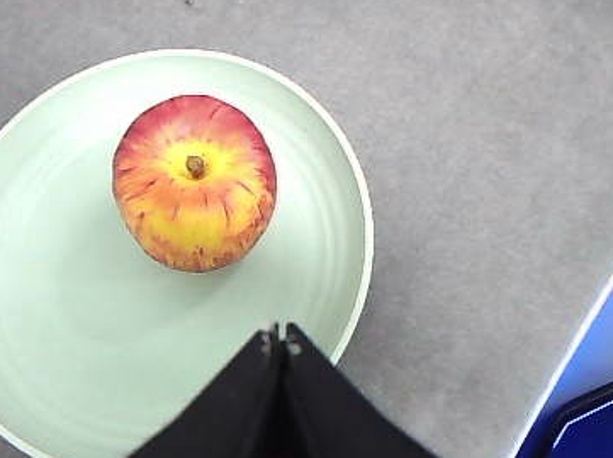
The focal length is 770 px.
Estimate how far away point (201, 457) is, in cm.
8.6
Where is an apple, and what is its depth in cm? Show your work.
Position in the image: (192, 163)
Edge pixels: (156, 104), (234, 260)
Apparent size = √((234 − 156)² + (260 − 104)²) = 174 px
Actual size ≈ 7.1 cm
Depth = focal length × actual size / apparent size = 770 × 7.1 / 174 = 31.4 cm
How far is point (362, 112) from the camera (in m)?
0.383
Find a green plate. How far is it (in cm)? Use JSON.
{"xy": [80, 345], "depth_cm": 35.5}
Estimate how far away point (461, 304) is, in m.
0.340
